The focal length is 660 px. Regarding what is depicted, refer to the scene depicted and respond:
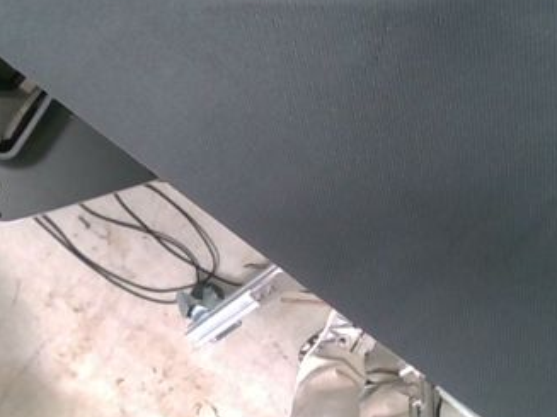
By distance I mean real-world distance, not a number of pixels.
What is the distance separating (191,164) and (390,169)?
0.066 m

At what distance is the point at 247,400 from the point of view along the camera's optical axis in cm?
163.8

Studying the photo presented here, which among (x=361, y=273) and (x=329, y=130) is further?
(x=361, y=273)

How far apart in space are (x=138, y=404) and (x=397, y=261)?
1.623 m

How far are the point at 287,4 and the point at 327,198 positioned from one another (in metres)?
0.066

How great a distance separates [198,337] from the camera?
4.536 feet

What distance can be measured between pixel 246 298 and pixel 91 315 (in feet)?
1.642

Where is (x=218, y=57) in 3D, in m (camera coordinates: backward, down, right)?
(-0.202, -0.046, -0.018)

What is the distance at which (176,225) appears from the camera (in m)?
1.386

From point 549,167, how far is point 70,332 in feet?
5.144

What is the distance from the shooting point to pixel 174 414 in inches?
67.57

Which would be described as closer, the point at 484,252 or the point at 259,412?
the point at 484,252

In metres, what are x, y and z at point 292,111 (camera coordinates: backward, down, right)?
(-0.208, -0.030, 0.004)

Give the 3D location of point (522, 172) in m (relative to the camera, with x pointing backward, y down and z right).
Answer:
(-0.209, -0.011, 0.076)

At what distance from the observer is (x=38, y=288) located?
5.088ft

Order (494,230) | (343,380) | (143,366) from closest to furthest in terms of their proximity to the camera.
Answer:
(494,230)
(343,380)
(143,366)

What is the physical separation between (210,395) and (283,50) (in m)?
1.553

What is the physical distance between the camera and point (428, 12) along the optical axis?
18.7cm

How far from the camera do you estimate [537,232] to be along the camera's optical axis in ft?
0.720

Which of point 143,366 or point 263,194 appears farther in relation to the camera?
point 143,366

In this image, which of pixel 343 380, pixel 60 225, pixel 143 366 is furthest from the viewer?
pixel 143 366

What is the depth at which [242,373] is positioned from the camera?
62.54 inches

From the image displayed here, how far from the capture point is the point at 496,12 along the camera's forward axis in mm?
185
